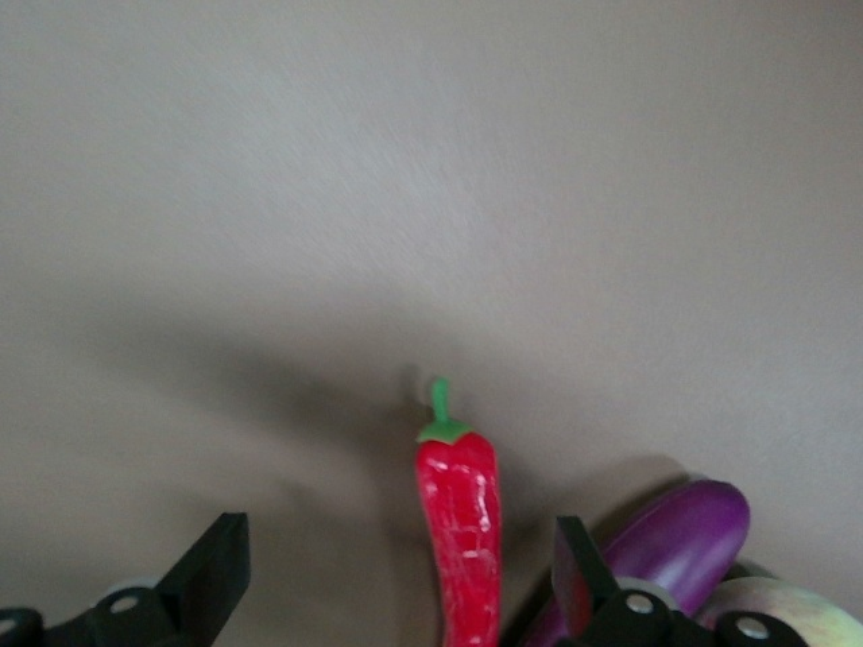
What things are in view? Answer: A red chili pepper, a purple eggplant, a pale rounded object and black gripper fingers are in view against a plain surface.
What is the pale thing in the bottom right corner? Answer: It's a rounded, whitish object with yellow-green and purplish tints, partly hidden by the gripper.
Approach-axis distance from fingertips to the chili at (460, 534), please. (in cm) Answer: Approx. 2.3 cm.
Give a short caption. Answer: Toy-like vegetables between gripper fingers
